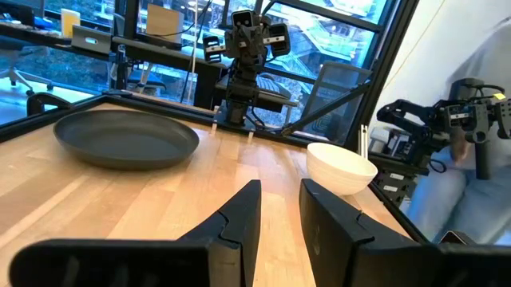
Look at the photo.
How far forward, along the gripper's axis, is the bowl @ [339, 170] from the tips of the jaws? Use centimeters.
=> around 35.5 centimeters
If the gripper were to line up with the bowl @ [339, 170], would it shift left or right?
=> right
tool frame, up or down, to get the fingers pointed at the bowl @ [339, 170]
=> down
